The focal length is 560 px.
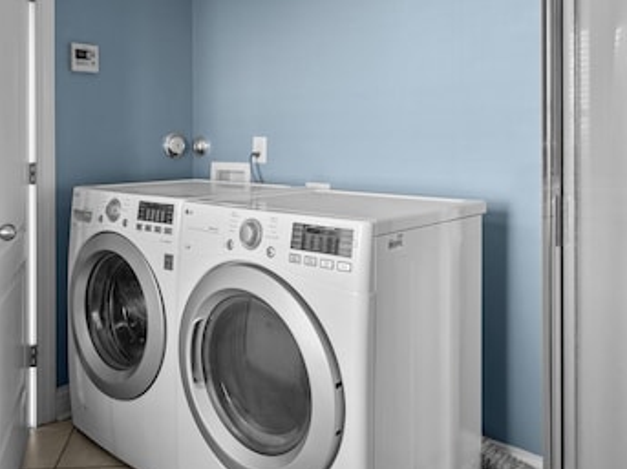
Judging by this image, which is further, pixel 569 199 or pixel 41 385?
pixel 41 385

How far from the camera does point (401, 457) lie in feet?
4.75

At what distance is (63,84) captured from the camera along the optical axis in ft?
7.07

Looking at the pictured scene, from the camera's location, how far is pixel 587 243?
142cm

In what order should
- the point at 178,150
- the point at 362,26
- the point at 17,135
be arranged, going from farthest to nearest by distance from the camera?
1. the point at 178,150
2. the point at 362,26
3. the point at 17,135

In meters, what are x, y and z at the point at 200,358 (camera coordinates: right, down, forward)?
(-0.33, 0.35, 1.62)

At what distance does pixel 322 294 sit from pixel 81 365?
1.26m

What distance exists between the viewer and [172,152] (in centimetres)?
253

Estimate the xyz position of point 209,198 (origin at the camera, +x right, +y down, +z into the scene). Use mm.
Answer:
(-337, -120, 1745)

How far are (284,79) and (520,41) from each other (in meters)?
0.99

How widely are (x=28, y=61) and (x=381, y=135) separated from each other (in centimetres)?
141

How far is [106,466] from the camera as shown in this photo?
2035 mm

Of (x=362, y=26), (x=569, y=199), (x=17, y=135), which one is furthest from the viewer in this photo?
(x=362, y=26)

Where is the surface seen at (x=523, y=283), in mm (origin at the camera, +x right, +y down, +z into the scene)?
(672, 146, 1950)

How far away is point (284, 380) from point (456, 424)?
52cm

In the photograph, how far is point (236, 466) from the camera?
1.54m

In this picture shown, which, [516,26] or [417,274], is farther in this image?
[516,26]

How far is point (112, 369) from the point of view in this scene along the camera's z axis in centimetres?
199

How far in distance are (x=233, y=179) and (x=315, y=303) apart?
1393mm

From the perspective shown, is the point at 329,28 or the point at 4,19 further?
the point at 329,28

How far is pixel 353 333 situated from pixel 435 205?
50 centimetres

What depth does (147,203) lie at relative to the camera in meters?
1.79

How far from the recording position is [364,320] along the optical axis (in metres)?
1.27
